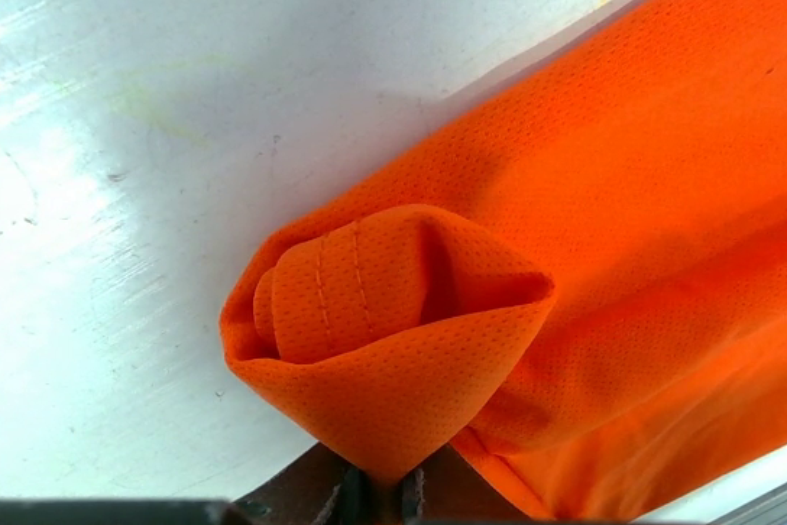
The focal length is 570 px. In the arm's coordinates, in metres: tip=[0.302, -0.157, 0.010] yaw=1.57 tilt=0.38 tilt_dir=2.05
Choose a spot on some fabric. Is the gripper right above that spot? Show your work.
Fabric: at (609, 288)
Where the gripper would land: (393, 399)
Offset right in the picture ~ 0.057 m
Offset up in the picture ~ 0.027 m
Picture right, in the arm's axes = (cos(yaw), sin(yaw)) = (cos(1.57), sin(1.57)) = (0.001, 1.000)
Picture up, in the arm's axes = (-sin(yaw), cos(yaw)) = (-1.000, 0.001)
Move = offset right * picture right + offset up * picture up = 0.057 * (0.001, 1.000) + 0.027 * (-1.000, 0.001) = (-0.027, 0.057) m
New position = tip + move = (0.302, -0.157) + (-0.027, 0.057) = (0.275, -0.100) m
Length of the move = sqrt((-0.027)**2 + 0.057**2) = 0.063 m
Lined up (within 0.02 m)? 0.063 >= 0.02, so no
